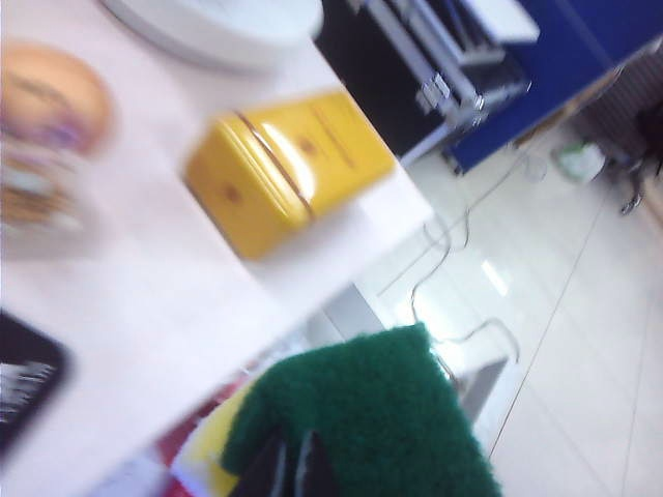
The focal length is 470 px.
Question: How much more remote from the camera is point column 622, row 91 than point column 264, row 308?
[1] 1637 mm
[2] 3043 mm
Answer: [2] 3043 mm

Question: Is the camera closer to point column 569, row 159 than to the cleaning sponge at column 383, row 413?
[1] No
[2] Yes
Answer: [1] No

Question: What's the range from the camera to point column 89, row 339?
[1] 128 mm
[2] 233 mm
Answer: [2] 233 mm

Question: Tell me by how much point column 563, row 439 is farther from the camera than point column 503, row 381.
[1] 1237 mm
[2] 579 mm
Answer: [1] 1237 mm

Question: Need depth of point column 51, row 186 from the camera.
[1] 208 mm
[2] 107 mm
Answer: [1] 208 mm

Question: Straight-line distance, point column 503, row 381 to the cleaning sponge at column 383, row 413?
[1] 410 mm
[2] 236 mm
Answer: [1] 410 mm

